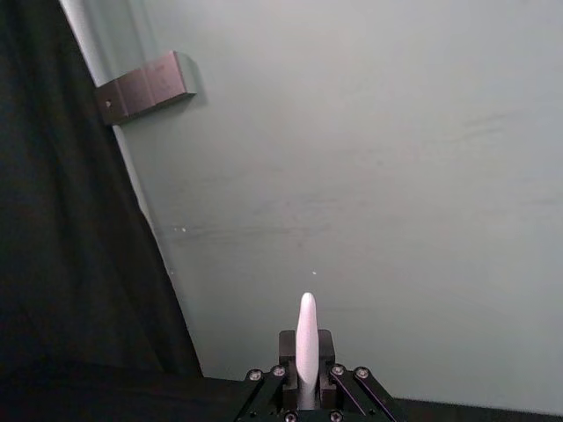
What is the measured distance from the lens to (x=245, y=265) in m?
0.82

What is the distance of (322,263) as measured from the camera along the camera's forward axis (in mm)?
735

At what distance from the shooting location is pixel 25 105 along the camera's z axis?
0.73 meters

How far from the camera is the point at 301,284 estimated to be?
0.77 meters

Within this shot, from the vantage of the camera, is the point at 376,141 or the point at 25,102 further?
the point at 25,102

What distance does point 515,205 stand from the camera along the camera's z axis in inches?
22.20

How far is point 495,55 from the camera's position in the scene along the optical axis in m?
0.52

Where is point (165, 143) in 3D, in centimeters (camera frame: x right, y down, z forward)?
(-27.1, -16.0, 81.4)

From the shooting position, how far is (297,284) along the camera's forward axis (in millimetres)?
773

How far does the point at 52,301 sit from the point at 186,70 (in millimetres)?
592

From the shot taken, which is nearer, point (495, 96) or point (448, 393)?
point (495, 96)

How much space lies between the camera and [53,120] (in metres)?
0.77

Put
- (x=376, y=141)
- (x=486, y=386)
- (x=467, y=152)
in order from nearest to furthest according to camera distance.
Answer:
1. (x=467, y=152)
2. (x=376, y=141)
3. (x=486, y=386)

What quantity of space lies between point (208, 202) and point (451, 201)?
514 millimetres

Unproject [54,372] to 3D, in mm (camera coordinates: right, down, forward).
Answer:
(-448, 319, 681)

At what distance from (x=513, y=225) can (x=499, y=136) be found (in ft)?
0.49

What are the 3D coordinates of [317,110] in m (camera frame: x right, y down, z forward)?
(0.068, -0.191, 0.652)

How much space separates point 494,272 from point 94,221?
33.63 inches

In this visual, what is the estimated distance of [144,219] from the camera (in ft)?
2.88

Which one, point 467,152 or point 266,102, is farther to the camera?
point 266,102

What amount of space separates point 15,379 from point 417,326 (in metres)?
0.82

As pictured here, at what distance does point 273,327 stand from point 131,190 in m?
0.49

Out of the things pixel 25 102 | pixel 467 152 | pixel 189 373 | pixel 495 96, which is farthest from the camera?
pixel 189 373
